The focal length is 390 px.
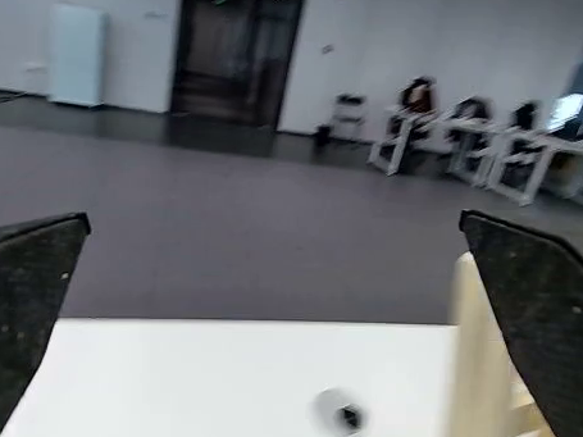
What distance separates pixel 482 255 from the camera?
8.8 cm

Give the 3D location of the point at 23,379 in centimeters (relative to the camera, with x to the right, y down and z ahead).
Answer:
(-5.2, 3.1, 7.7)

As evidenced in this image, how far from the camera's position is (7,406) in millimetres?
72

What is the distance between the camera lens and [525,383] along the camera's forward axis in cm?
7.3

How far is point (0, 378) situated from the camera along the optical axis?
0.230 ft

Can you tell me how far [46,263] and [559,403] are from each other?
0.328 feet

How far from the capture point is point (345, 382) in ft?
1.333

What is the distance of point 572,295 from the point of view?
6.1cm

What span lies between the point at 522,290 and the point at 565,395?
0.019m

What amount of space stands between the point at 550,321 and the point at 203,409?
13.72 inches

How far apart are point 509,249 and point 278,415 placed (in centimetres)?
33.5

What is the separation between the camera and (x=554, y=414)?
0.215 ft

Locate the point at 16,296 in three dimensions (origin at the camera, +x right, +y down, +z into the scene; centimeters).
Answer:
(-5.1, 1.5, 7.4)

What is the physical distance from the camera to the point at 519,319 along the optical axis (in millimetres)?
74

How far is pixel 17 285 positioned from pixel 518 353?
96 mm

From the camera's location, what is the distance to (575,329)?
0.196 feet

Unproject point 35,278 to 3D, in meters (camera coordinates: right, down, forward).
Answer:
(-0.052, 0.012, 0.080)
